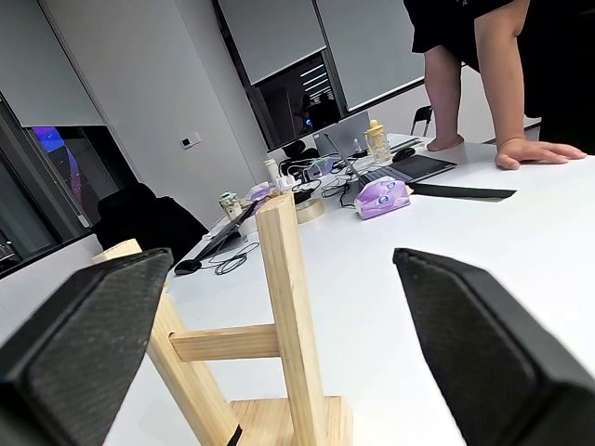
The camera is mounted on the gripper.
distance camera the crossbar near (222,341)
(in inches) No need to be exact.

8

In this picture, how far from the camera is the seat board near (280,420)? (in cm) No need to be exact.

27

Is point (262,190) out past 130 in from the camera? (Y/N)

N

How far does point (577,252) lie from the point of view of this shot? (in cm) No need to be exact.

34

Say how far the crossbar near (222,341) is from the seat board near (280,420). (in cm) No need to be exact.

12

